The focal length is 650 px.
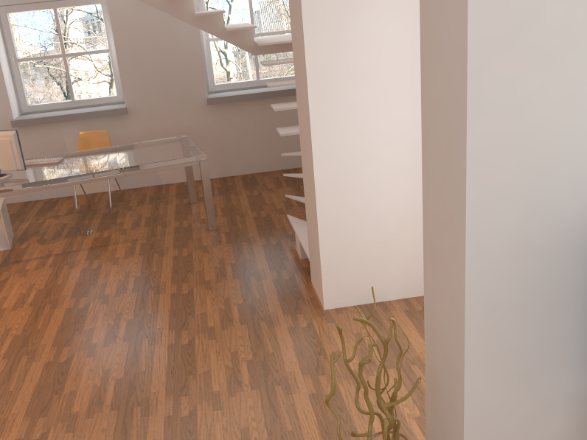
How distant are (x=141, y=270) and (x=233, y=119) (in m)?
3.04

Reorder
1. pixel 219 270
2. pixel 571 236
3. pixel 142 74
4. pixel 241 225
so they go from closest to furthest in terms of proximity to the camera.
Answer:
pixel 571 236, pixel 219 270, pixel 241 225, pixel 142 74

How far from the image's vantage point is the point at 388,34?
4.04m

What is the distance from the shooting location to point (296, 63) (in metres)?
4.37

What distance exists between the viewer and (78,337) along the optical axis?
14.6 feet

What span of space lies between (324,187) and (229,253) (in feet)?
5.59

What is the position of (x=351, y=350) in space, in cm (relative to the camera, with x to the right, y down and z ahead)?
(36, 81, 403)

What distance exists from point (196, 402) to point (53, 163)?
11.8 feet

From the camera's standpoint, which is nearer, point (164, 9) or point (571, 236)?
point (571, 236)

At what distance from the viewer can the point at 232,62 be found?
32.3 ft

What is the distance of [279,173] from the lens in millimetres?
8142

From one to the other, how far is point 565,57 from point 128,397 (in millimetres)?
2982

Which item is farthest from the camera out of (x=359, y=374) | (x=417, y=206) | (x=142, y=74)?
(x=142, y=74)

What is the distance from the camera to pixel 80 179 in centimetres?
582

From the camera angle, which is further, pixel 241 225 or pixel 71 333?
pixel 241 225

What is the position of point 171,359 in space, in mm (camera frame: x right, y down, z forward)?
(-772, 882, 4093)

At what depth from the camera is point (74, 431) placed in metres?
3.46

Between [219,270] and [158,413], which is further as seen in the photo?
[219,270]

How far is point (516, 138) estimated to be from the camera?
68.4 inches

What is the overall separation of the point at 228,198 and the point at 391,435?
16.8ft

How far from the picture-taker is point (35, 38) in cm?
931

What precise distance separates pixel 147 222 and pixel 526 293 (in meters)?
5.32

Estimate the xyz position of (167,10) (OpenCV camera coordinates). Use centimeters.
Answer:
(-132, -220, 688)
